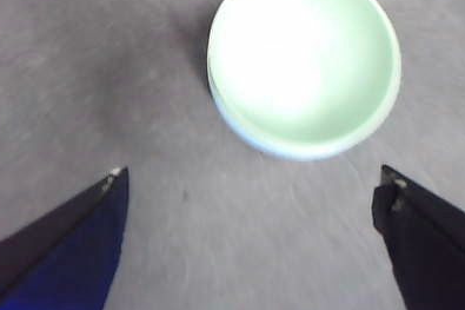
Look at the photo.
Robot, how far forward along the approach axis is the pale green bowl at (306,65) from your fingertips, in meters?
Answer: 0.320
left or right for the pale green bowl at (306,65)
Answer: right
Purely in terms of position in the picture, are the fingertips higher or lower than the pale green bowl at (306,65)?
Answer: lower
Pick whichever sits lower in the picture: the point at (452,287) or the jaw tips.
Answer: the point at (452,287)
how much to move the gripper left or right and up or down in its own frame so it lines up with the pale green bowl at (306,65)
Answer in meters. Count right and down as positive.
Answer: 0.046, 0.080
